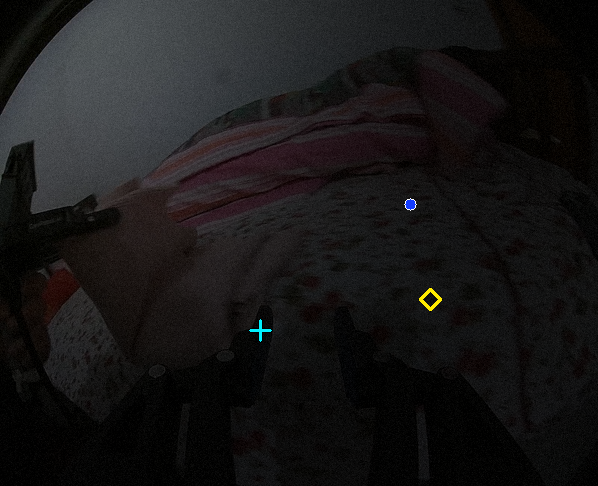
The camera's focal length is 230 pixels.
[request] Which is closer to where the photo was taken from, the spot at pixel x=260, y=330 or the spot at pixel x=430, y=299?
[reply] the spot at pixel x=260, y=330
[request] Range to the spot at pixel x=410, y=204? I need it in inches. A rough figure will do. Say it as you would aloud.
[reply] thirteen inches
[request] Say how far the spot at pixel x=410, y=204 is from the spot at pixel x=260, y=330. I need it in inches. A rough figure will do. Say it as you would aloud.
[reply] thirteen inches
